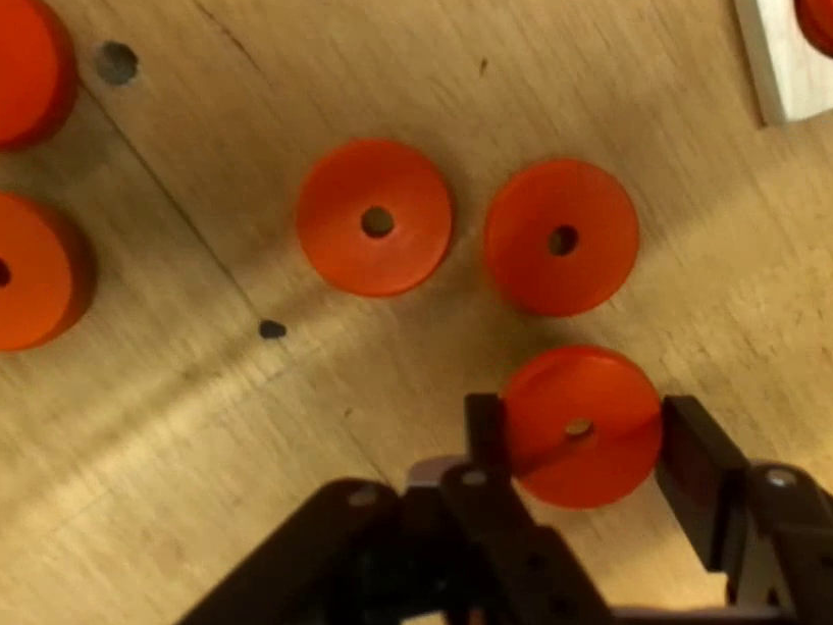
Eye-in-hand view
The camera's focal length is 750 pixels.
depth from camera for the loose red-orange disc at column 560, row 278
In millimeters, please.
About 176 millimeters
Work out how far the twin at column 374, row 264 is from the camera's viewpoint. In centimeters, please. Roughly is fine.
About 17 centimeters
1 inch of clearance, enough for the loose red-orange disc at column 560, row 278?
No
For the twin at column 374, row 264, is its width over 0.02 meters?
Yes
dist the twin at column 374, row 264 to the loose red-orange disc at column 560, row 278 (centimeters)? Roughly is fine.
About 4 centimeters
